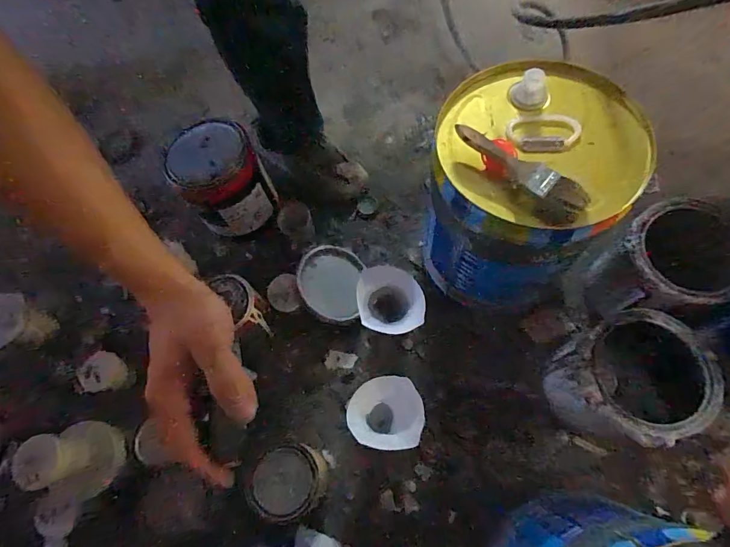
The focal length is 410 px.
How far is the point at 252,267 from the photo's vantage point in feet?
2.736

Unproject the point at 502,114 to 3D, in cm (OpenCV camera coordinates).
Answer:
(17.4, -20.2, 52.5)

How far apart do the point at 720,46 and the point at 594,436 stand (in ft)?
2.720

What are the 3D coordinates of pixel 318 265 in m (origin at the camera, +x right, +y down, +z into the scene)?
(-0.084, -0.015, 0.751)

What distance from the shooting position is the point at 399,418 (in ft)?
2.105

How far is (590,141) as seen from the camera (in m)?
0.506

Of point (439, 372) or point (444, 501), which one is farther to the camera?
point (439, 372)

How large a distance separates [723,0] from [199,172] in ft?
3.564

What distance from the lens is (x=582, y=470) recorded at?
2.055 ft

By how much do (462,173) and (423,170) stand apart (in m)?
0.388

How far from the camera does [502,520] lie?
63.5 cm

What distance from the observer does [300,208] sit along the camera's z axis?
82.1cm

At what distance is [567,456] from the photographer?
2.109 ft

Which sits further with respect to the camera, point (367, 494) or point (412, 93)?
point (412, 93)

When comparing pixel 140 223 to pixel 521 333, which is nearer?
pixel 140 223

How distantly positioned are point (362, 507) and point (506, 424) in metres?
0.271

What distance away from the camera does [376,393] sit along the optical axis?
0.643m

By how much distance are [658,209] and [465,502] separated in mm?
531

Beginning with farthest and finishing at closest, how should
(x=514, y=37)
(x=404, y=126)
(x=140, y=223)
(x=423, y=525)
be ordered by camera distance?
(x=514, y=37)
(x=404, y=126)
(x=423, y=525)
(x=140, y=223)

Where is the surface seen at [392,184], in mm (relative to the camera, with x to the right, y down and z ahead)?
(57, -187, 864)

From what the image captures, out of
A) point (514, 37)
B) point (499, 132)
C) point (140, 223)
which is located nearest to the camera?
point (140, 223)

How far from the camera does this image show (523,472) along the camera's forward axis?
2.160 feet

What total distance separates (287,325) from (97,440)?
340 millimetres
